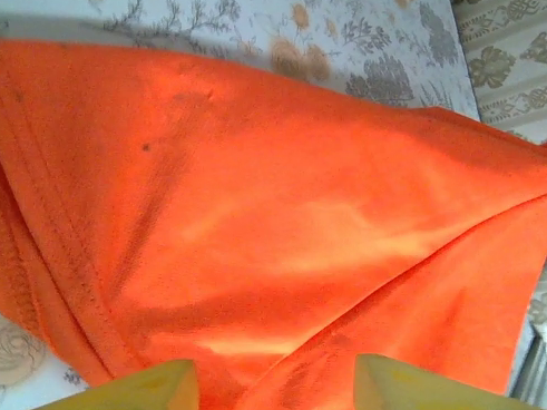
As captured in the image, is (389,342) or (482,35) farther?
(482,35)

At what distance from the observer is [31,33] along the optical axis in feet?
0.610

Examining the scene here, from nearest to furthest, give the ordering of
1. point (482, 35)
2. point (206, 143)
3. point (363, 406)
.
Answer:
point (363, 406) → point (206, 143) → point (482, 35)

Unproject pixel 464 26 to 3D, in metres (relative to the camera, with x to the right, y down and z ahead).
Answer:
(0.317, -0.298, 0.732)

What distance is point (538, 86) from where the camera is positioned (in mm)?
682

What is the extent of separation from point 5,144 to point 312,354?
0.181 m

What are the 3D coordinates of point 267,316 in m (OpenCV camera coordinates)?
(-0.003, 0.057, 0.221)

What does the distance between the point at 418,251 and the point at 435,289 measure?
1.45 inches

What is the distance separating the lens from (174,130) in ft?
0.625

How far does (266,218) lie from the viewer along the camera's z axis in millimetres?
218

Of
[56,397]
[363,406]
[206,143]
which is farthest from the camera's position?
[206,143]

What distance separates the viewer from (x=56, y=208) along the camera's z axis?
162 millimetres

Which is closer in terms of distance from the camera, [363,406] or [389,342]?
[363,406]

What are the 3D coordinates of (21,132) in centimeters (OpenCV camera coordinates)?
(-9.2, -2.6, 15.6)

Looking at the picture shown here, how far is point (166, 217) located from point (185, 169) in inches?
0.90

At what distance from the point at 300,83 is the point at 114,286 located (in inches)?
5.47

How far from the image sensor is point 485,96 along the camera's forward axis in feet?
2.400

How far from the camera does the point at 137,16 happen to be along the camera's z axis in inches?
9.07

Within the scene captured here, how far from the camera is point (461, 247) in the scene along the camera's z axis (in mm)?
295

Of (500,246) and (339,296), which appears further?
(500,246)

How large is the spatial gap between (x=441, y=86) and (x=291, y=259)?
17.76 inches

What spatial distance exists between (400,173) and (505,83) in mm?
577

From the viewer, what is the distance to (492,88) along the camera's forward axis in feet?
2.371
